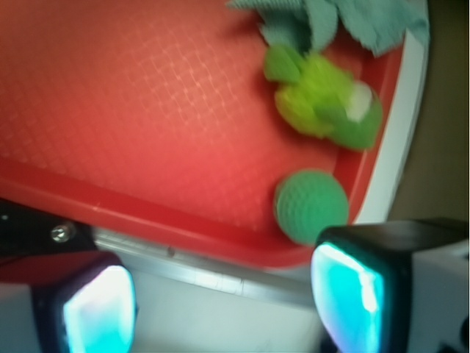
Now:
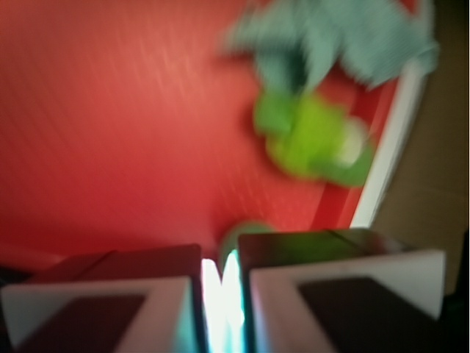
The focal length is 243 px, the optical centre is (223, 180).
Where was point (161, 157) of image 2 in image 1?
[179, 117]
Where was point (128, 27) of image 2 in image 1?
[152, 4]
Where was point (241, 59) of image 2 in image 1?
[251, 30]
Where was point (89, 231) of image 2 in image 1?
[109, 186]
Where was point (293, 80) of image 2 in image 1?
[299, 46]
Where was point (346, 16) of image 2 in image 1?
out of view
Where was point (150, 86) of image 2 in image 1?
[169, 53]
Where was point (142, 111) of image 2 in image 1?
[162, 75]
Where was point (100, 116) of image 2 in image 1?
[125, 79]
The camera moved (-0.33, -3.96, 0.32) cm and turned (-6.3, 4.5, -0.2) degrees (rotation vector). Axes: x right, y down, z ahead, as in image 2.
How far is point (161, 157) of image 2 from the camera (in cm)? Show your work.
In image 1: (179, 117)
Lens distortion: small
Without the rotation = (179, 117) rotated by (6.3, -4.5, 0.2) degrees = (157, 86)
Parallax in y = 86 - 157 = -71 px
Pixels from centre = 86 - 180 = -94 px
Depth = (focal length · move down - pixels from centre · move ahead) / parallax = (243 · (-3.96) - (-94) · 0.32) / (-71) = (-962.28 - (-30.08)) / (-71) = -932.2 / (-71) = 13.1 cm
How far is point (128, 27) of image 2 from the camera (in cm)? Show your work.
In image 1: (152, 4)
Lens distortion: too large to triangulate
Estimated depth ≈ 11.2 cm
